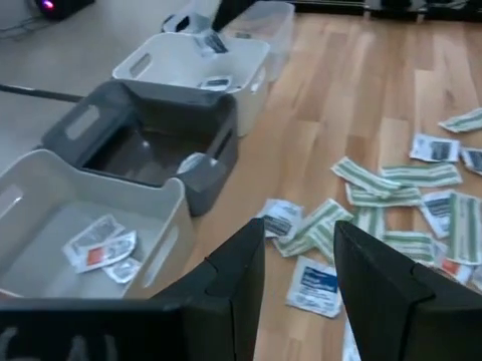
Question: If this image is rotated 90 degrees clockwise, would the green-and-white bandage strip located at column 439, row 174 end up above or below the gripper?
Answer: Below.

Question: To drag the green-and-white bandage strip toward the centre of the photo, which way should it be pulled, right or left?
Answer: Left.

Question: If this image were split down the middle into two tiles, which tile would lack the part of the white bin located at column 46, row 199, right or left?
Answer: Right.

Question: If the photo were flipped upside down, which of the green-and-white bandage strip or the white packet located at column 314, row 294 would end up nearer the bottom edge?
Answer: The green-and-white bandage strip.

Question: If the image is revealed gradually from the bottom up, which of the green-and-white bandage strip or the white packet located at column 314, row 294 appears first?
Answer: The white packet.

